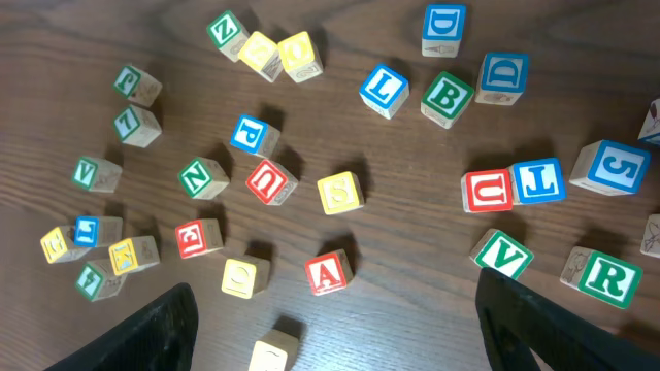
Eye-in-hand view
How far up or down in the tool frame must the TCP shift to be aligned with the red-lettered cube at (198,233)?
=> Down 9.9 cm.
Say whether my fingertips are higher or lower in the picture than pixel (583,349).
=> Higher.
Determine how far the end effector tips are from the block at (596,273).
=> 22.5 cm.
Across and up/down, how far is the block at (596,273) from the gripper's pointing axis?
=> Right 18.2 cm; down 7.7 cm.
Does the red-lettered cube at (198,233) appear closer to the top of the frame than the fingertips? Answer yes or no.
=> Yes.
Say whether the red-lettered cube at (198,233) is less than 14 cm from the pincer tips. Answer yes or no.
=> No.
